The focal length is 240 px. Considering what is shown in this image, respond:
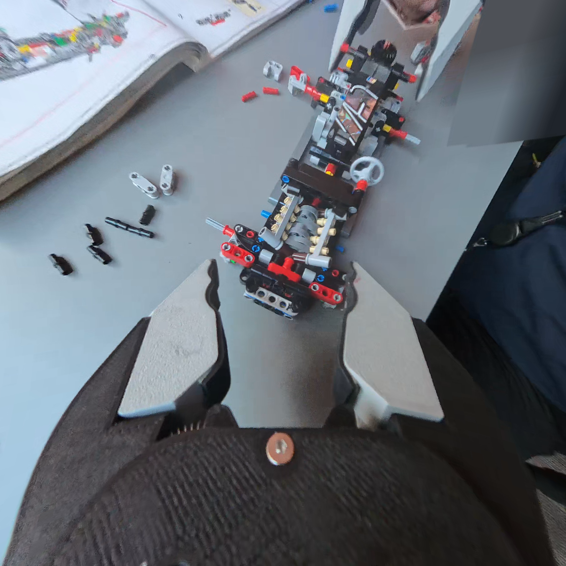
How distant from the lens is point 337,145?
6.84 inches

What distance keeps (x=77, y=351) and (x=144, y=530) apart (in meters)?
0.151

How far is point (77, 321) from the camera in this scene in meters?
0.153

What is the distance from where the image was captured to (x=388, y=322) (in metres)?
0.087

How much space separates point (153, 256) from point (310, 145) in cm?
17.0

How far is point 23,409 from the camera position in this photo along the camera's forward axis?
13.6 cm

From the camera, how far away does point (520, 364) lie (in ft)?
0.891

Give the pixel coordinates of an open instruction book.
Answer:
(76, 92)

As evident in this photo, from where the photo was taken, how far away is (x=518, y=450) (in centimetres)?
28.3

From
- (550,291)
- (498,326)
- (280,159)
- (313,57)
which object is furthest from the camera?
(498,326)

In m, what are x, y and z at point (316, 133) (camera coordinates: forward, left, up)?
(0.213, -0.030, 0.135)

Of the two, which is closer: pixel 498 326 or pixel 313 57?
pixel 313 57

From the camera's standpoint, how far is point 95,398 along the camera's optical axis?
0.063 meters

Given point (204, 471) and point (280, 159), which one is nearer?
point (204, 471)

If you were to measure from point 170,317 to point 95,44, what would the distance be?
269 mm

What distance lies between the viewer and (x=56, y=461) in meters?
0.051

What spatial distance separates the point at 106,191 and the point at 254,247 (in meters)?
0.126

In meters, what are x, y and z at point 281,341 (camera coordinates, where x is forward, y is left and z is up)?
(0.171, 0.001, -0.042)
